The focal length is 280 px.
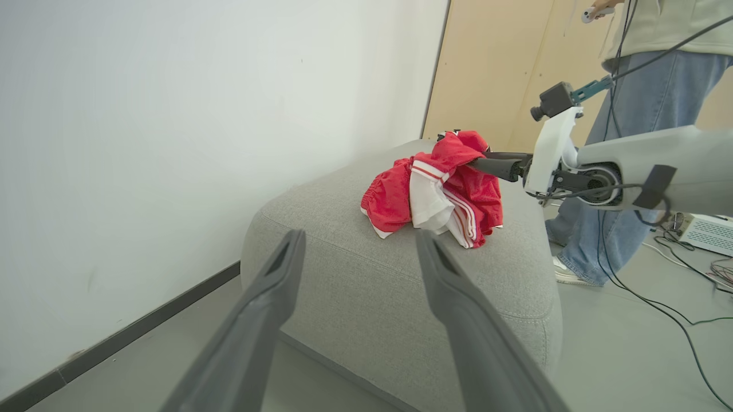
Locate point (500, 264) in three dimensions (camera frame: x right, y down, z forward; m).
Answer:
(0.207, 0.101, 0.431)

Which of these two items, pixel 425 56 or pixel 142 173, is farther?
pixel 425 56

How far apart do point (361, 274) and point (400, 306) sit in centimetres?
7.5

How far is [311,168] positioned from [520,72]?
1582 mm

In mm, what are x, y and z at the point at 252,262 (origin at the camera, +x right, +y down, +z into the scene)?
(-219, 124, 539)

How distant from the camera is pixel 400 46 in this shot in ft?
4.662

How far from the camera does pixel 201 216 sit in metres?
0.707

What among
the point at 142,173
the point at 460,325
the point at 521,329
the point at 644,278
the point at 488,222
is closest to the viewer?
the point at 460,325

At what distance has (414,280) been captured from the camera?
1.357 feet

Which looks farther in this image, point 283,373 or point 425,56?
point 425,56

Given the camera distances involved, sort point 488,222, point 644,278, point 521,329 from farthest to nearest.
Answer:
point 644,278 > point 488,222 > point 521,329

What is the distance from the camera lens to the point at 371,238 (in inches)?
18.31

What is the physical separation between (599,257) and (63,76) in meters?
1.449

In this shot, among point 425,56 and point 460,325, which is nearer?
point 460,325

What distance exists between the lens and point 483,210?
1.498 ft

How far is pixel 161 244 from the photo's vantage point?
630 millimetres

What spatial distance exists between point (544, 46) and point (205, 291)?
2.169 meters

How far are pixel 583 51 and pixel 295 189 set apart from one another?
1.962m

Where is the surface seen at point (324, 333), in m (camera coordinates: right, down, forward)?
(-0.072, 0.236, 0.490)

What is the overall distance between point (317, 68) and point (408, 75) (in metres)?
0.875

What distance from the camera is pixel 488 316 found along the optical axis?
0.066 metres

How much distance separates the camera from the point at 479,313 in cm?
6.8

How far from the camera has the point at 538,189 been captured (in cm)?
30.9
